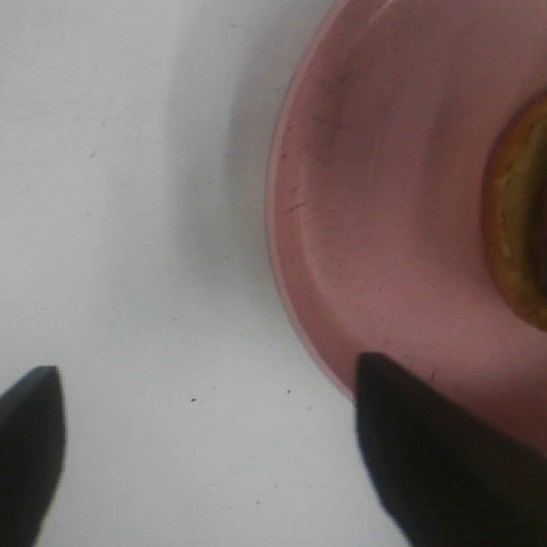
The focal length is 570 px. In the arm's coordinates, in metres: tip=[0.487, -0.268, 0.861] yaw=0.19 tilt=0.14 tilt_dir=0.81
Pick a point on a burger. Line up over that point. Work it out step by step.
Burger: at (523, 218)
Going straight down, the gripper lands at: (161, 254)
Offset right in the image ≈ 0.126 m
Offset up in the image ≈ 0.020 m
Image right, in the arm's axes = (cos(yaw), sin(yaw)) = (cos(0.19), sin(0.19)) = (0.982, 0.189)
Image up, in the arm's axes = (-sin(yaw), cos(yaw)) = (-0.189, 0.982)
Move = offset right * image right + offset up * image up = 0.126 * (0.982, 0.189) + 0.020 * (-0.189, 0.982) = (0.120, 0.043) m
Goal = tip + move = (0.487, -0.268) + (0.120, 0.043) = (0.607, -0.225) m
Length of the move = sqrt(0.120^2 + 0.043^2) = 0.127 m
Lined up to begin with (within 0.02 m)? 0.127 >= 0.02, so no
